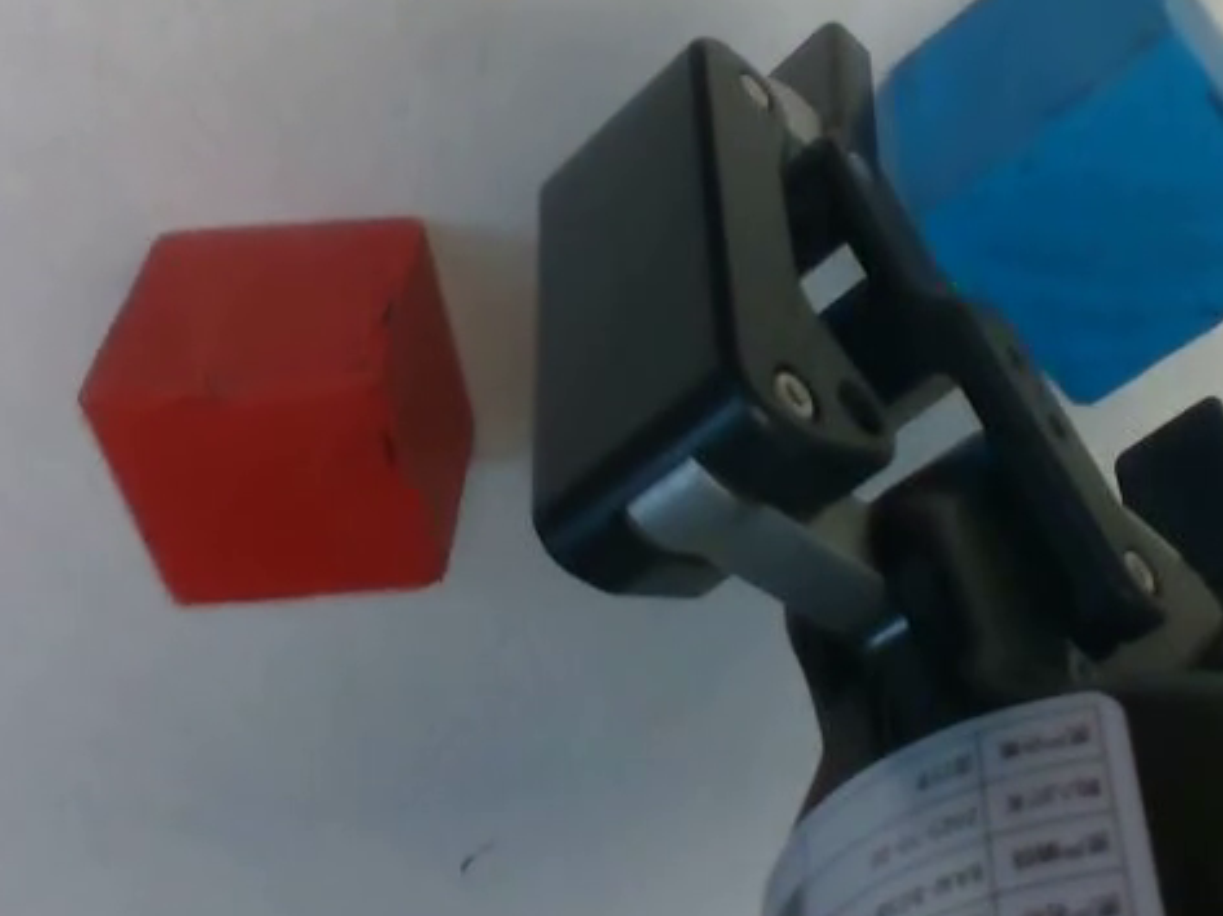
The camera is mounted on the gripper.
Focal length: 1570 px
Measured side to side, is the red cube @ (275, 394) larger than 30 millimetres?
Answer: yes
Not the pixel distance, the real one: how far is the blue cube @ (1089, 161) from the red cube @ (275, 394)? Roughly is fine. Don't use digits.
Answer: one hundred thirty-five millimetres
Guess how far the blue cube @ (1089, 161) is from the lens. Roughly is fine. Don't use digits.
Answer: two hundred thirty-two millimetres
